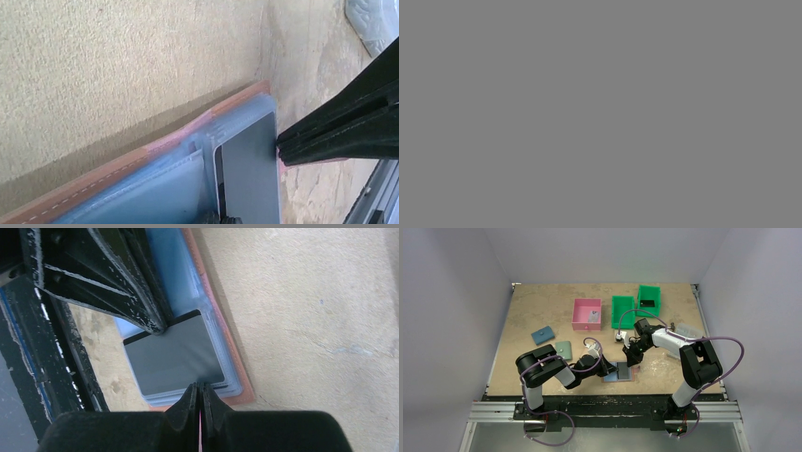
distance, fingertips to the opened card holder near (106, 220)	53 mm.
